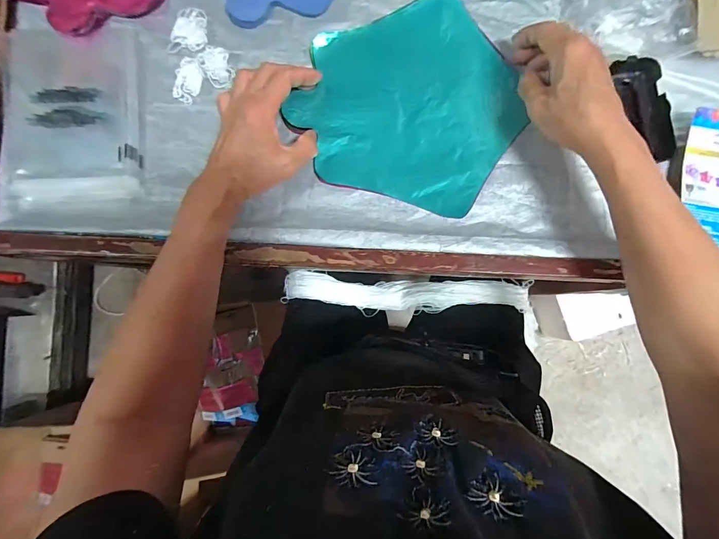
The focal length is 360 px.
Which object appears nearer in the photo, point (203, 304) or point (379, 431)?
point (379, 431)

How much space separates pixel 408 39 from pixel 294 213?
0.758 ft

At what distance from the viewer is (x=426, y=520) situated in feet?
0.646

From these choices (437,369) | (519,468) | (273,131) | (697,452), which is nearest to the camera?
(519,468)

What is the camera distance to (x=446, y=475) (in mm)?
222

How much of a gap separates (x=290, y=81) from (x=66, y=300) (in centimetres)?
103.5

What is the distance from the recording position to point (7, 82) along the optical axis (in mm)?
410

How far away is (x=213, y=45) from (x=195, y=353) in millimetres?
330

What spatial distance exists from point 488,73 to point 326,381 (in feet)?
1.369

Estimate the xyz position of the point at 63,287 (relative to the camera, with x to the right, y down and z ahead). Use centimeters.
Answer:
(-82.2, 5.0, 102.9)

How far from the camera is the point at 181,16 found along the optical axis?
40.8cm

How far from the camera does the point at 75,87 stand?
0.415 m

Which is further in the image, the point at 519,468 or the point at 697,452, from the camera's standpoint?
the point at 697,452

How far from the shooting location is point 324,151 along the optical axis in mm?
393

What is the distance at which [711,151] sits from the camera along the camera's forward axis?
356mm

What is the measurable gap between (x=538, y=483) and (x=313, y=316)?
0.378 m

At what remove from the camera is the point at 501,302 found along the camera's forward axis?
53.6 cm

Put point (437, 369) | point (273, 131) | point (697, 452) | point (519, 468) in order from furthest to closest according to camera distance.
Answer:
point (437, 369)
point (273, 131)
point (697, 452)
point (519, 468)

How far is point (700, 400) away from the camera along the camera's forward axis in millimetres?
257

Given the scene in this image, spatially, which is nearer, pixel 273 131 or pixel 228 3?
pixel 273 131

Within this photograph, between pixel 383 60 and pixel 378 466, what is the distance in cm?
40.2

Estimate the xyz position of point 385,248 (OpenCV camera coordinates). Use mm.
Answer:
(28, -22, 369)

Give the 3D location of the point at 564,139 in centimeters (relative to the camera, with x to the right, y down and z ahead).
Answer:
(18.2, -11.6, 31.6)
